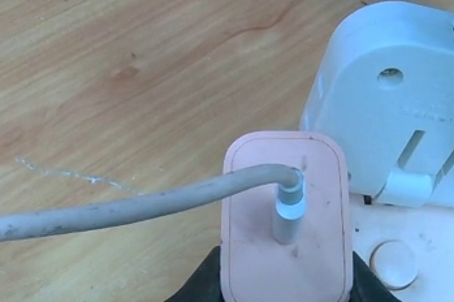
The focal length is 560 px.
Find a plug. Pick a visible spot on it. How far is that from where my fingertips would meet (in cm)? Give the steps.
Where the fingertips would meet: at (290, 262), depth ≈ 14.9 cm
Plug: at (285, 280), depth ≈ 11.4 cm
Forward = object depth - fingertip depth = 11.4 - 14.9 = -3.5 cm
Right of the fingertips ≈ -0.1 cm
Down from the fingertips ≈ -0.1 cm
Straight-line distance = sqrt(forward^2 + right^2 + down^2) = sqrt((-3.5)^2 + (-0.1)^2 + (-0.1)^2) = 3.5 cm
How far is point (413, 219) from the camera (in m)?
0.17
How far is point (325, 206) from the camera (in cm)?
11.9
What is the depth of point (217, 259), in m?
0.13
